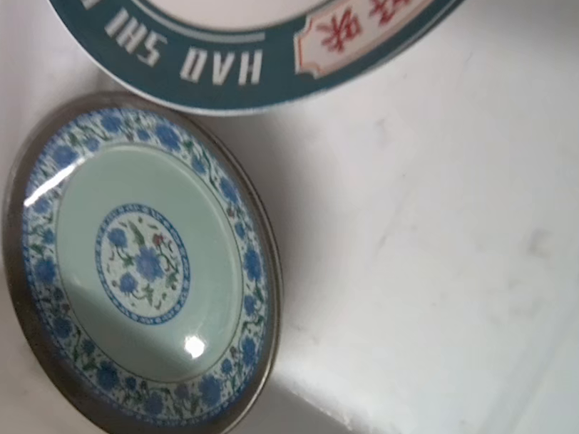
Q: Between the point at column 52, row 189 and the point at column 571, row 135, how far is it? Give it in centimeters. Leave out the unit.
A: 20.6
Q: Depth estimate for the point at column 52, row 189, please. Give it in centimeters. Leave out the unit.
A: 21.8
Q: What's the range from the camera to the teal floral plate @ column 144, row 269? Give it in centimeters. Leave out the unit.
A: 21.5
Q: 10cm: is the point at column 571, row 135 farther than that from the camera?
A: yes
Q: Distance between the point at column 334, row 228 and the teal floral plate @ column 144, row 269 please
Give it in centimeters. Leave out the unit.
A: 8.8
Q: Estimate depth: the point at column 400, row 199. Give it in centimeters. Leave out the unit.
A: 18.6
